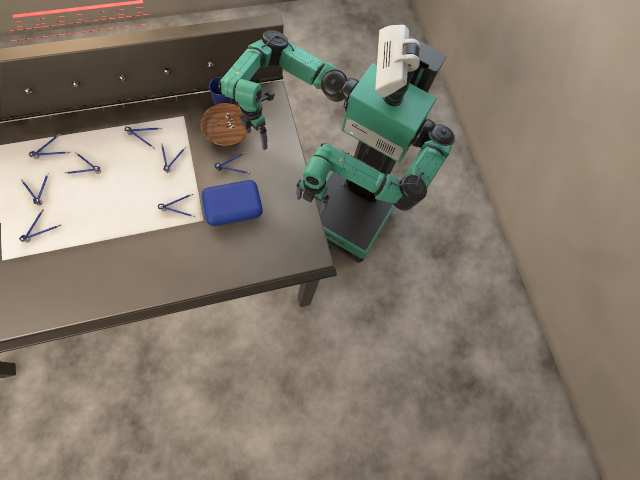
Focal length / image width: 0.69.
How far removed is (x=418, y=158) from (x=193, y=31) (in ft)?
3.156

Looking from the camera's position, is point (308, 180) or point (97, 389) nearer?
point (308, 180)

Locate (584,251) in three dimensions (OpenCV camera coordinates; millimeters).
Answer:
(1221, 53, 2058)

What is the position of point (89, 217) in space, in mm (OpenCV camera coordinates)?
(-870, -85, 1682)

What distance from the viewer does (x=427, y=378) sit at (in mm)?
2346

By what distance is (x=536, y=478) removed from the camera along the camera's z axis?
7.335 ft

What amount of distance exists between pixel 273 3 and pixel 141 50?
5.718 ft

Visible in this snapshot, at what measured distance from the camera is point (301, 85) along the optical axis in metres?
2.871

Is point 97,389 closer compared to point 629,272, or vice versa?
point 629,272

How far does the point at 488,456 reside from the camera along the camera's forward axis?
224.9 cm

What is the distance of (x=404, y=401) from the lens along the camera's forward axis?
2.297m

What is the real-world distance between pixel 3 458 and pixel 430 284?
226.2 cm

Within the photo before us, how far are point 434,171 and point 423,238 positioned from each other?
124.3cm

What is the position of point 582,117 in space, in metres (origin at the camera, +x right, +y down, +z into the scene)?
(1.123, -0.524, 1.907)

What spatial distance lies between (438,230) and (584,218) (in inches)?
31.12

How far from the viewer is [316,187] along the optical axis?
1.319m

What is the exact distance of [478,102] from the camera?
263.4 cm

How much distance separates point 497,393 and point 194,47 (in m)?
2.193

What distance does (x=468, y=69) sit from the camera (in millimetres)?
2664

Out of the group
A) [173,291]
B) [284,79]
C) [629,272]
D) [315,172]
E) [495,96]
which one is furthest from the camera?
[284,79]

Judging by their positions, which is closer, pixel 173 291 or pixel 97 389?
pixel 173 291

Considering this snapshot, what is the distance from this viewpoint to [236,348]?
7.565 feet

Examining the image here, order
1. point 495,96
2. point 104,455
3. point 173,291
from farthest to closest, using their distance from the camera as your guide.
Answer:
point 495,96 → point 104,455 → point 173,291
